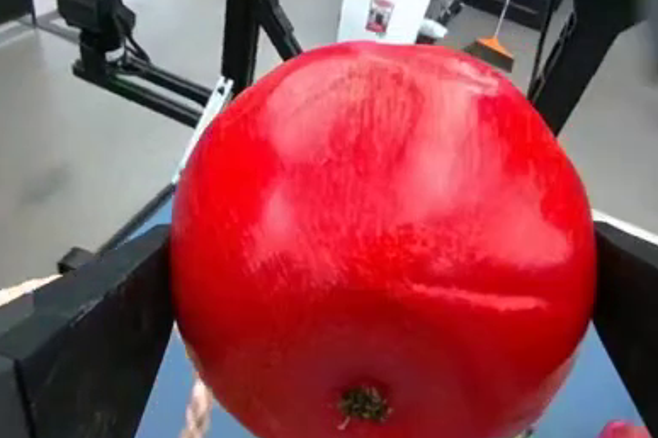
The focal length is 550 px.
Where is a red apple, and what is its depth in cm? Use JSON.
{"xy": [383, 269], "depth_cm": 7.4}
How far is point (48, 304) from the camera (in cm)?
7.0
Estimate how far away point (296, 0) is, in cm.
307.4
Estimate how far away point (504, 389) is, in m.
0.079
